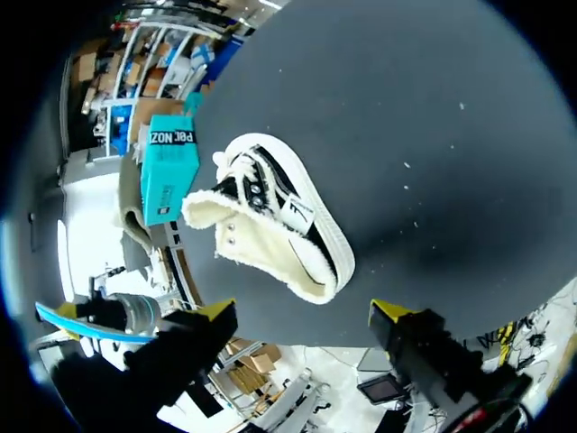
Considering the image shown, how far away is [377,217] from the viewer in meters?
0.194

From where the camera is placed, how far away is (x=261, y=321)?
1.260ft

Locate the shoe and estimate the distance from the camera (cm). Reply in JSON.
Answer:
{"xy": [270, 217], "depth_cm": 17.2}

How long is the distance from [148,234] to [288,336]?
2.207m

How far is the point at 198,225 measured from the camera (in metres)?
0.189

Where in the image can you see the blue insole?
(73, 323)

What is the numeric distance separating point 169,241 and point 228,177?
79.73 inches

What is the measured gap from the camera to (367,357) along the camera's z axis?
0.855 m

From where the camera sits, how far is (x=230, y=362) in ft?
3.489

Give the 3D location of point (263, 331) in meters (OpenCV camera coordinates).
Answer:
(-0.087, 0.235, 0.390)

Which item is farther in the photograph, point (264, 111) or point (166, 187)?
point (166, 187)

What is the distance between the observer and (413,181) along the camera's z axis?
0.529 feet

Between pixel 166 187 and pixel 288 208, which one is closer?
pixel 288 208

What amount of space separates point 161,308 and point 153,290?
1.599 metres

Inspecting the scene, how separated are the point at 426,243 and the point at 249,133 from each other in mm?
321

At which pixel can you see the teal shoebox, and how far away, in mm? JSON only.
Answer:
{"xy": [169, 167], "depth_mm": 380}

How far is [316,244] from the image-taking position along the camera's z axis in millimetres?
193

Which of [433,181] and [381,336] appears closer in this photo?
[381,336]

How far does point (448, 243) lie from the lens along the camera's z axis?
0.483ft

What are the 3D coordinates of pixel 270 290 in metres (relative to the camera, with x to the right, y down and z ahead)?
(-0.058, 0.112, 0.337)
